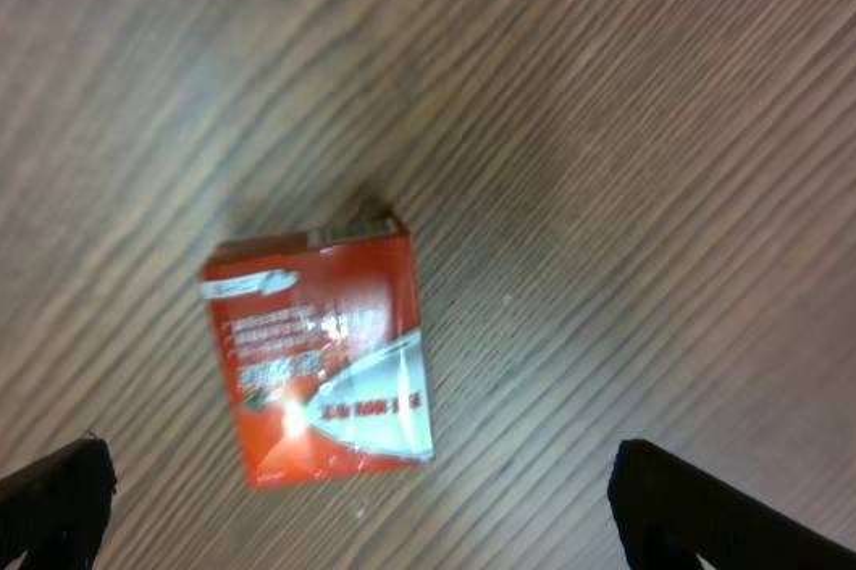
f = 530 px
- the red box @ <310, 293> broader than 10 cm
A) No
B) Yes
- A
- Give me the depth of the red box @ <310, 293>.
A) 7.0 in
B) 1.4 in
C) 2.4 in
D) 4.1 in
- A
